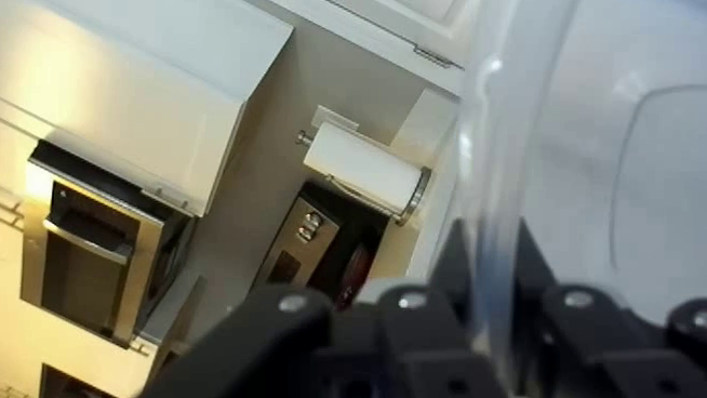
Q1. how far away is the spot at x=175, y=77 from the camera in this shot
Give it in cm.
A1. 199 cm

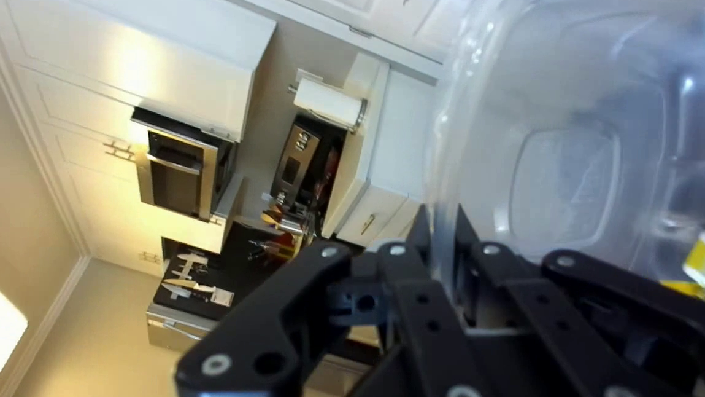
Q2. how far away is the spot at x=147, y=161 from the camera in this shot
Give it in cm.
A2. 248 cm

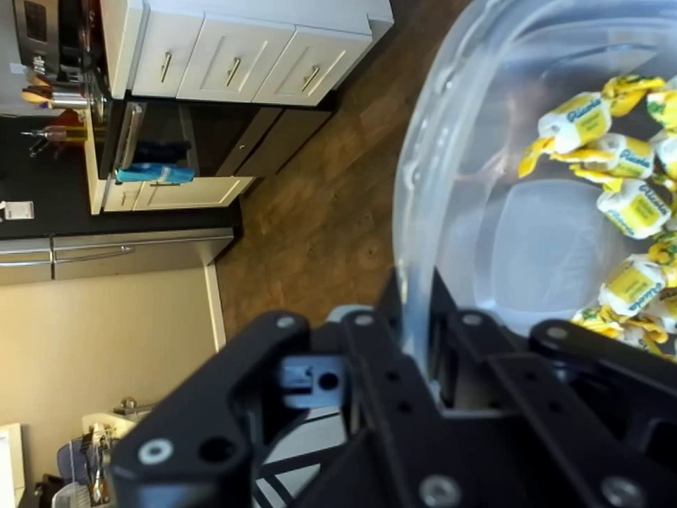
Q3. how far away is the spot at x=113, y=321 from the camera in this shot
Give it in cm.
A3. 306 cm

